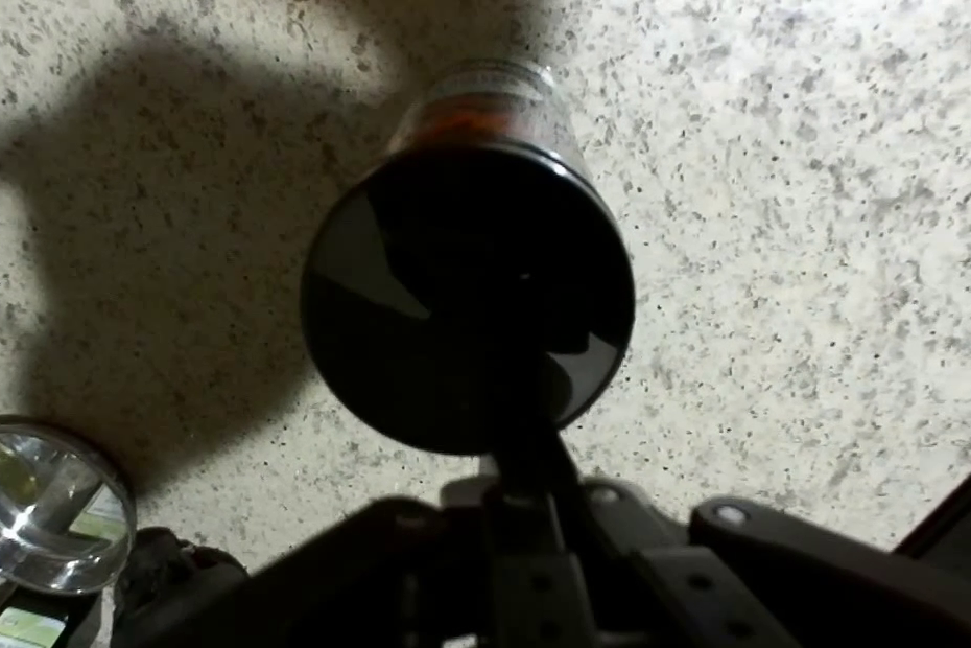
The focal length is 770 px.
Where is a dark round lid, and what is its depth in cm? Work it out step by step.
Pixel: (468, 291)
Endpoints: (301, 300), (633, 300)
Apparent size = 633 - 301 = 332 px
Physical size ~ 7.5 cm
Distance from the camera = focal length * physical size / apparent size = 770 * 7.5 / 332 = 17.4 cm
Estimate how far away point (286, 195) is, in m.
0.392
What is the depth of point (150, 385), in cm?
45.8
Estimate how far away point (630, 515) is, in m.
0.122
